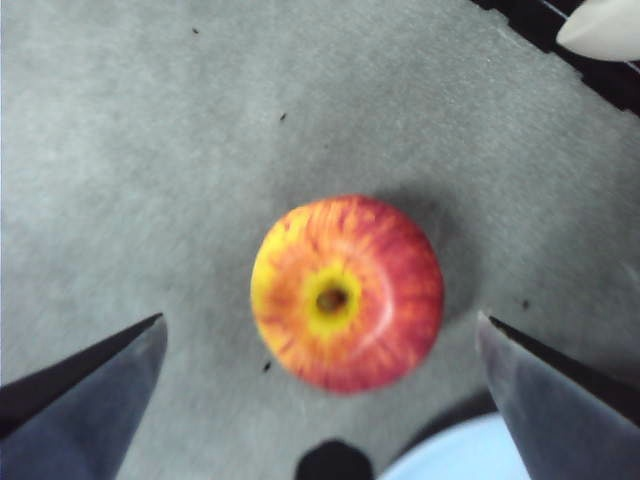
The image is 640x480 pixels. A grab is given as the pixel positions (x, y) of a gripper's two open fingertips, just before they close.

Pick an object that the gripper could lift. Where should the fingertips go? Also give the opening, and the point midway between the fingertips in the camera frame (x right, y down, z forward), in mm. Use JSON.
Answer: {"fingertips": [[341, 177], [366, 413]], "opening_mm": 90, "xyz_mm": [10, 20, 172]}

